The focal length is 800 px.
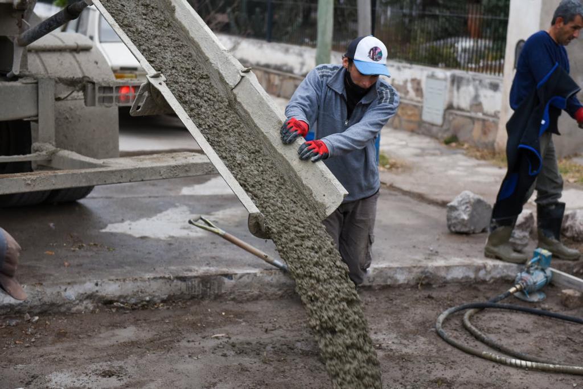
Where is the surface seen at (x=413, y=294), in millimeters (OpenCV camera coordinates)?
(856, 698, 5609)

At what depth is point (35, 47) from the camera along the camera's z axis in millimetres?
6055

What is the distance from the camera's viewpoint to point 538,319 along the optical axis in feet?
17.2

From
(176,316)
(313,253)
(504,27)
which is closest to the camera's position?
(313,253)

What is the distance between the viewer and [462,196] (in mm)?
6617

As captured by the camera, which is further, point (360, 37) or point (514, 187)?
point (514, 187)

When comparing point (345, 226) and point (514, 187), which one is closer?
point (345, 226)

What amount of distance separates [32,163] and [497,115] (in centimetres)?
640

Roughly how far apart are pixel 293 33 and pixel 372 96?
35.6 ft

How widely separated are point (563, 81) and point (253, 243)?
254 cm

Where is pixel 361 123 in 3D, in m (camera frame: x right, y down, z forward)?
(0.37, -0.38, 4.25)

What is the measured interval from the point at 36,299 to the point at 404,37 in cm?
865

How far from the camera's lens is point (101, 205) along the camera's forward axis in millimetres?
6953

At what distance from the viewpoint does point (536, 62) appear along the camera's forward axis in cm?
564

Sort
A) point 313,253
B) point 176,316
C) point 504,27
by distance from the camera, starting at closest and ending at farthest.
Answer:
point 313,253, point 176,316, point 504,27

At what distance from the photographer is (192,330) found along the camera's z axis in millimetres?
4789

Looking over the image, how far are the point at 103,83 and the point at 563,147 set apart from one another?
19.8 feet

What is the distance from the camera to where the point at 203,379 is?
4164 mm

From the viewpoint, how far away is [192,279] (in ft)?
17.1

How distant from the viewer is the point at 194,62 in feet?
16.8

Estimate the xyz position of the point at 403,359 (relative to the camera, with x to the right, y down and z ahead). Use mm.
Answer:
(634, 936, 4539)

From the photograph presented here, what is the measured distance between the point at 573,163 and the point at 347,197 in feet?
18.5
